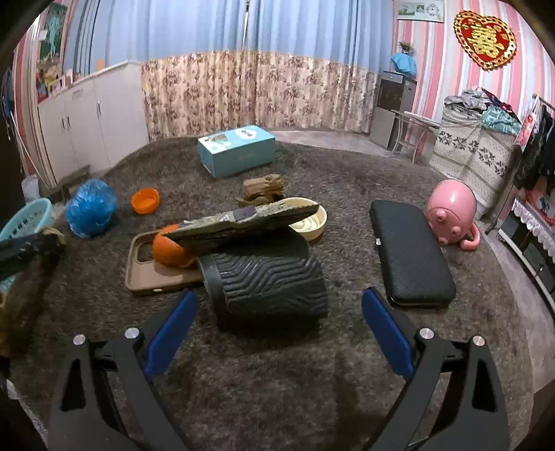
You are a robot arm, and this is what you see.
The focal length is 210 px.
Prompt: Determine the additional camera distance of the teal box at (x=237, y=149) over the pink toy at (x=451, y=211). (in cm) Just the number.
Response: 9.3

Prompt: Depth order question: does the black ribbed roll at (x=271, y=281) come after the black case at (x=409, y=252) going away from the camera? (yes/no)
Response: No

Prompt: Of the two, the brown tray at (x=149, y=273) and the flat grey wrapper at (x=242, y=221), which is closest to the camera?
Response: flat grey wrapper

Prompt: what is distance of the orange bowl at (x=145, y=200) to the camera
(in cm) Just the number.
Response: 24.8

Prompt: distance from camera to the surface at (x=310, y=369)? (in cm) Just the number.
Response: 12.1

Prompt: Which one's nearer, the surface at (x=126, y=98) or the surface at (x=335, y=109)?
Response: surface at (x=126, y=98)

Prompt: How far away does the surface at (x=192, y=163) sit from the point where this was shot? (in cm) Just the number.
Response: 33.8

